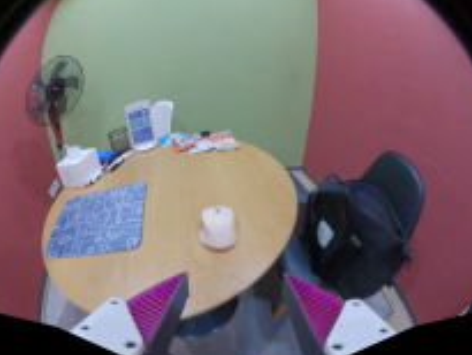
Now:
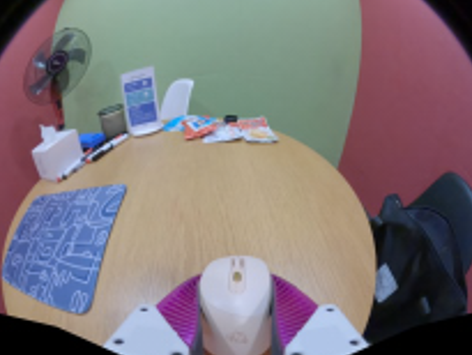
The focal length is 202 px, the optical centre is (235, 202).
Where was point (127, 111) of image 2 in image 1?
[131, 133]
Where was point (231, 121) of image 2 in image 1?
[206, 135]
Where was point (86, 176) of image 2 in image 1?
[110, 180]
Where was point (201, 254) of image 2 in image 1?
[198, 209]
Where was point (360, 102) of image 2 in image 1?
[317, 102]
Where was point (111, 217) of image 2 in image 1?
[142, 200]
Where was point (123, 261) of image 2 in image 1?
[156, 219]
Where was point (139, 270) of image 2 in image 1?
[166, 221]
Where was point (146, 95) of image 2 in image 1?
[144, 121]
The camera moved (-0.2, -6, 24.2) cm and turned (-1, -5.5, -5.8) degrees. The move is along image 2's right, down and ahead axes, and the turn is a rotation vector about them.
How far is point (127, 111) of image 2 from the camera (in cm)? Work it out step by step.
In image 1: (131, 133)
Lens distortion: too large to triangulate
Depth ≈ 47.9 cm
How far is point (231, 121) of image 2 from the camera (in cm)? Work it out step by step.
In image 1: (206, 135)
Lens distortion: too large to triangulate
Depth ≈ 57.8 cm
